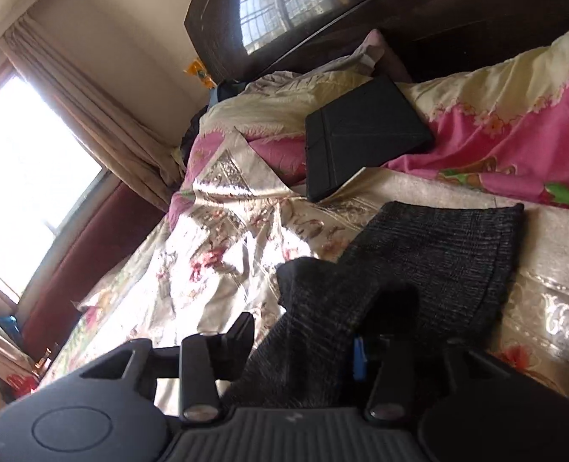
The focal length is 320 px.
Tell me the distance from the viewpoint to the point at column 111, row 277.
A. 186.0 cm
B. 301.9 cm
A
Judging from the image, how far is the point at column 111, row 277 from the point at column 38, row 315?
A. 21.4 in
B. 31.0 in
B
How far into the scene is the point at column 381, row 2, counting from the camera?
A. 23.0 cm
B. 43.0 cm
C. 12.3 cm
B
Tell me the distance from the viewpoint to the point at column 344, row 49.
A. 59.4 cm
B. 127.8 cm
A
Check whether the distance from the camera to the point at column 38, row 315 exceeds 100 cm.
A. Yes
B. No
A
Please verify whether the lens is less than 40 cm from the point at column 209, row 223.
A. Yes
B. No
B
